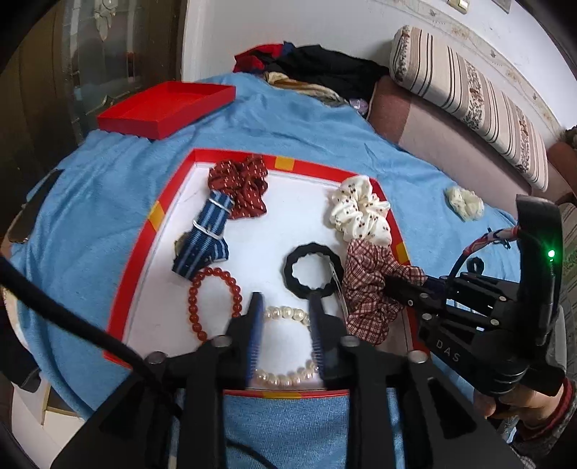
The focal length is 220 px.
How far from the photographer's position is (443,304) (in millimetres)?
124

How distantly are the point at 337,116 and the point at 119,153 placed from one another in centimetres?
47.4

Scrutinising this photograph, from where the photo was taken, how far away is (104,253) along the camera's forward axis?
0.548ft

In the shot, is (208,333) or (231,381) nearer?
(231,381)

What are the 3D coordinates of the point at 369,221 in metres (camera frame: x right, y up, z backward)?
(0.088, 0.021, -0.224)

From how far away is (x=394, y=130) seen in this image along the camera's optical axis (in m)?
0.527

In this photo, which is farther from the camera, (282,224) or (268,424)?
(282,224)

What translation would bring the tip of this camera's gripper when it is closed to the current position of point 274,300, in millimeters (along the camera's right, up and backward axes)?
(-10, -15, -50)

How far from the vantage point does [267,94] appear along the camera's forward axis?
45.8cm

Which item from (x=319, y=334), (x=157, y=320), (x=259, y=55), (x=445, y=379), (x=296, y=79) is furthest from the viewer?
(x=259, y=55)

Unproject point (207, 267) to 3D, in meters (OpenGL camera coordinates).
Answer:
(-0.069, -0.023, -0.183)

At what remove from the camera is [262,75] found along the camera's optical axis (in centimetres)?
52.0

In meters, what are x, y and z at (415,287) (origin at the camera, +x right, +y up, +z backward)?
(0.102, -0.037, -0.152)

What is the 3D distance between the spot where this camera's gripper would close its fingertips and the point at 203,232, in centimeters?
7.1

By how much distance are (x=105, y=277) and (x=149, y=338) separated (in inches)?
3.11

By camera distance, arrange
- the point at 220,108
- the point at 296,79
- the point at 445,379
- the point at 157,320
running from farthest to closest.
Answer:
the point at 296,79, the point at 220,108, the point at 157,320, the point at 445,379

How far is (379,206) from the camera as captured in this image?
0.243m

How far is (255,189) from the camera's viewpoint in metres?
0.225

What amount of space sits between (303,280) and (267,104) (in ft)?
1.424

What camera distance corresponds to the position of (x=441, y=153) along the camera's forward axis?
0.510m

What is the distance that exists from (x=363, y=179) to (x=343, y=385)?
228 mm

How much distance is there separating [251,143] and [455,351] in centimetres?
37.0

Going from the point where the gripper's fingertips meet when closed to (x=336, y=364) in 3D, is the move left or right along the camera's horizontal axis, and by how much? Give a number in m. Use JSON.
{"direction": "right", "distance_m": 0.019}

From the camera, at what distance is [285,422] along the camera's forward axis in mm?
124

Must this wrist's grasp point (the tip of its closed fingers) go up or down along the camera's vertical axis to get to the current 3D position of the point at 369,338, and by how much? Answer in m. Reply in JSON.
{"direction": "down", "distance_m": 0.046}

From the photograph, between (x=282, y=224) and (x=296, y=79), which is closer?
(x=282, y=224)
